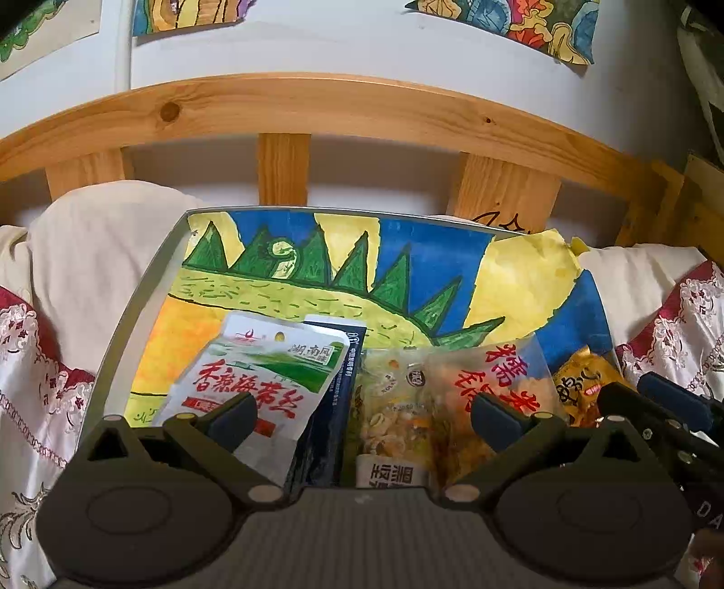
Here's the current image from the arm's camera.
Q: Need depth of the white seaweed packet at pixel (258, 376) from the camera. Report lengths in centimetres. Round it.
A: 19 centimetres or so.
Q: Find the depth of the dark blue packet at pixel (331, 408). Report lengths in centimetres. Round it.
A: I'd estimate 18 centimetres.
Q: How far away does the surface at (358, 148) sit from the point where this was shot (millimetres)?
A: About 281 millimetres.
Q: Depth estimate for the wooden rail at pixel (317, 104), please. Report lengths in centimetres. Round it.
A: Roughly 24 centimetres.
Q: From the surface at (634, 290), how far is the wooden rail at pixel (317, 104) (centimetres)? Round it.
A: About 34 centimetres, straight-line.
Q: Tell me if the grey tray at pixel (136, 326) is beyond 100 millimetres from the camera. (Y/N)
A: Y
